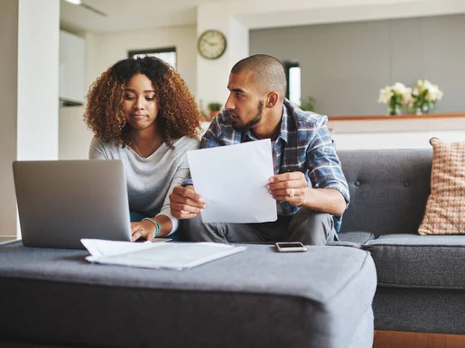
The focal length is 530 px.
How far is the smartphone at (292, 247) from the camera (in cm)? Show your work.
Opposite edges: (274, 247), (306, 247)
Actual size across the view ≈ 7.7 cm
Size in the image = 306 − 274 = 32 px
Distance from the camera = focal length × actual size ÷ size in the image = 530 × 7.7 ÷ 32 = 127.5 cm
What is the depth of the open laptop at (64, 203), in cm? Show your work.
Opposite edges: (17, 203), (128, 203)
Actual size across the view ≈ 28.7 cm
Size in the image = 128 − 17 = 111 px
Distance from the camera = focal length × actual size ÷ size in the image = 530 × 28.7 ÷ 111 = 137.0 cm
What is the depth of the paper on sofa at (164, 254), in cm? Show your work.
Opposite edges: (81, 242), (246, 248)
Actual size across the view ≈ 37.0 cm
Size in the image = √((246 − 81)² + (248 − 242)²) = 165 px
Distance from the camera = focal length × actual size ÷ size in the image = 530 × 37.0 ÷ 165 = 118.8 cm
